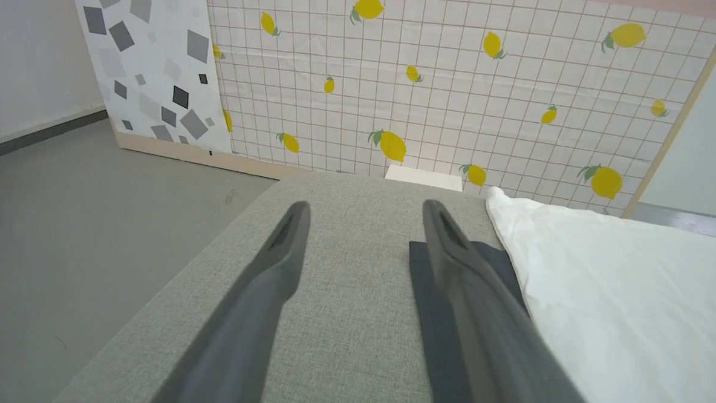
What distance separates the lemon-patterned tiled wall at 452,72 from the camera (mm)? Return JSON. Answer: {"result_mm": 739}
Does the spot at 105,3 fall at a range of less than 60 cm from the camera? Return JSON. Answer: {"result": false}
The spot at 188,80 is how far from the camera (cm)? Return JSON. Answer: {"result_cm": 93.2}
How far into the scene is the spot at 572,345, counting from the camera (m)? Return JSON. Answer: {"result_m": 0.200}
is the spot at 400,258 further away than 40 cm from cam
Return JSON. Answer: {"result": false}
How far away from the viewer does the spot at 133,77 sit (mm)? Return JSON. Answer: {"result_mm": 978}
